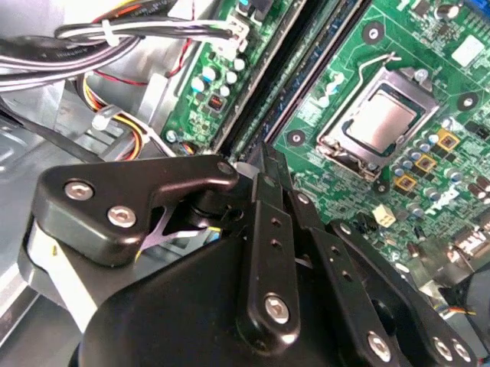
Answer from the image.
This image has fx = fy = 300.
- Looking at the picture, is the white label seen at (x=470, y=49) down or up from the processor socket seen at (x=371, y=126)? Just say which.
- Up
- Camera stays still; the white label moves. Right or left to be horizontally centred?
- Left
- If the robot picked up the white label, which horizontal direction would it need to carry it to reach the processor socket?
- Left
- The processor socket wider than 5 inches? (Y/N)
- N
